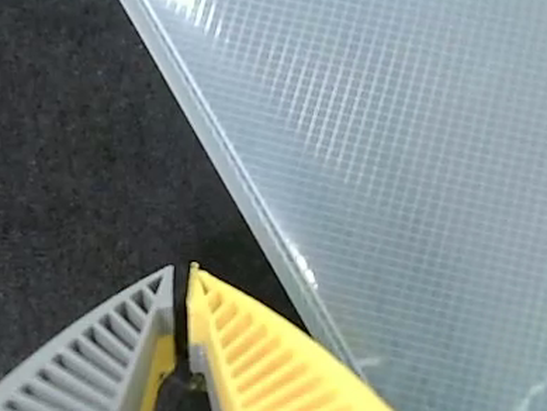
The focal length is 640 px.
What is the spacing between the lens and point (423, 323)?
13.8 centimetres

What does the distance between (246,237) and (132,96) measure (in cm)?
4.2

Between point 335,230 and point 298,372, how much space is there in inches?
1.82

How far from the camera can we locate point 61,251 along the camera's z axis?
0.487 feet

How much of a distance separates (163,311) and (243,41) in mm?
63

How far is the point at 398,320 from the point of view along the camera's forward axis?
0.453 ft

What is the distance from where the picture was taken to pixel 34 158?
14.8 centimetres

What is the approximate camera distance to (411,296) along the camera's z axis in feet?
0.455

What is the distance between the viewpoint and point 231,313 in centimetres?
11.3

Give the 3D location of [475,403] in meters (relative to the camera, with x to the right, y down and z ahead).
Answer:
(0.041, 0.040, 0.138)

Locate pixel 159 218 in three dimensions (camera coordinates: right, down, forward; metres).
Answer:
(-0.027, 0.003, 0.150)

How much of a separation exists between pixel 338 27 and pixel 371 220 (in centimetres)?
4.3

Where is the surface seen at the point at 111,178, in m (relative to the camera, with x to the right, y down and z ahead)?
(-0.038, -0.006, 0.148)

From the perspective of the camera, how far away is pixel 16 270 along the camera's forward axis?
148 millimetres

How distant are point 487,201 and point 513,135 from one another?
0.60 inches

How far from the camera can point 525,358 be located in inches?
5.46

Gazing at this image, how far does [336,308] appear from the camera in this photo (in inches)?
5.41

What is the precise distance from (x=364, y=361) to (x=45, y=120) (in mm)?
90
